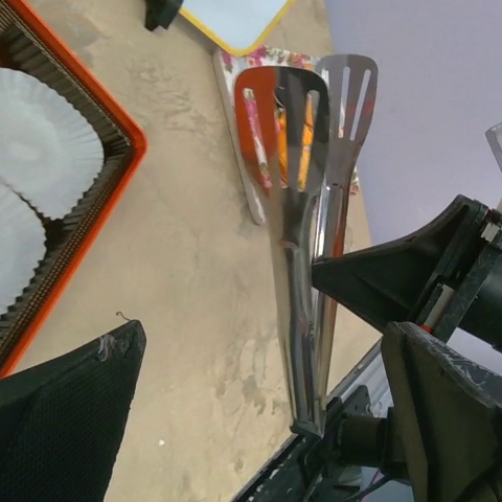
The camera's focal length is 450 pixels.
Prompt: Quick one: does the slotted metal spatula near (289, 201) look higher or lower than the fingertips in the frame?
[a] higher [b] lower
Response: [a]

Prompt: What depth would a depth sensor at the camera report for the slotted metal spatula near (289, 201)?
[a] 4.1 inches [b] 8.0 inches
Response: [b]

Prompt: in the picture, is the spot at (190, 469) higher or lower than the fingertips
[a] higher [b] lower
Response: [b]

